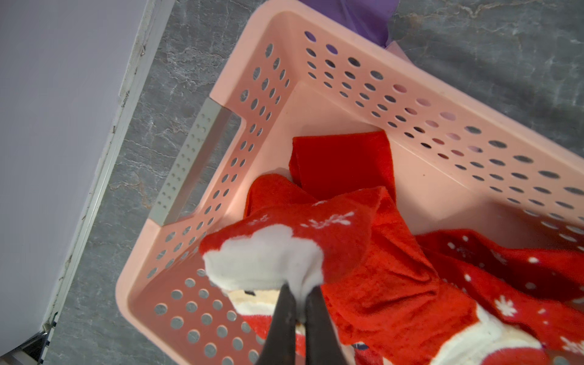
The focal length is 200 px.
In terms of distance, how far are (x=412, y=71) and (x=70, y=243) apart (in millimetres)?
421

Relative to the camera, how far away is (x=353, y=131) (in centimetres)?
18.7

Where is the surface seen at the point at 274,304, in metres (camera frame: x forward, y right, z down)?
(0.093, -0.009, 0.053)

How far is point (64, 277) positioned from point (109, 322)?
100 millimetres

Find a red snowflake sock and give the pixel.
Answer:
(316, 234)

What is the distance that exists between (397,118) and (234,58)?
0.118 meters

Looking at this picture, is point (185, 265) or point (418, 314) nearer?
point (418, 314)

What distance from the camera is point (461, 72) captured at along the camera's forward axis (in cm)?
17.6

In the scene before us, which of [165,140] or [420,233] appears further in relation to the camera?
[165,140]

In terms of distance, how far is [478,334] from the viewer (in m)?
0.138

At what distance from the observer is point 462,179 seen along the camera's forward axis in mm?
171

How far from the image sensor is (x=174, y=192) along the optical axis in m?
0.125

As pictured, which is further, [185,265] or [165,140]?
[165,140]

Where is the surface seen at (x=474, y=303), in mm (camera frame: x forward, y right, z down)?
(137, 120, 77)

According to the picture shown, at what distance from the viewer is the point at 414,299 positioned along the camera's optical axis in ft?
0.461

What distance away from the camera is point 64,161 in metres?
0.245

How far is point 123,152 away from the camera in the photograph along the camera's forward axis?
0.225 m
